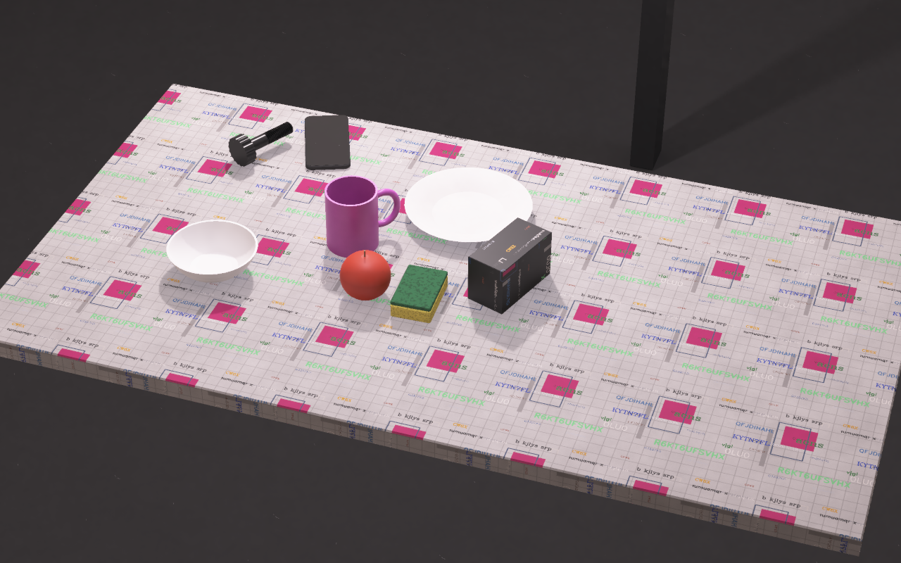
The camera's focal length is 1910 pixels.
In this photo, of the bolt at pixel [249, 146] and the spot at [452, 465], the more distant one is the spot at [452, 465].
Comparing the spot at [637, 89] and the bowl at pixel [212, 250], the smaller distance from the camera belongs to the bowl at pixel [212, 250].
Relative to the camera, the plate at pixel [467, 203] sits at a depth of 9.4 ft.
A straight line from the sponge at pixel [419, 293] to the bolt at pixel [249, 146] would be 1.4 ft long.
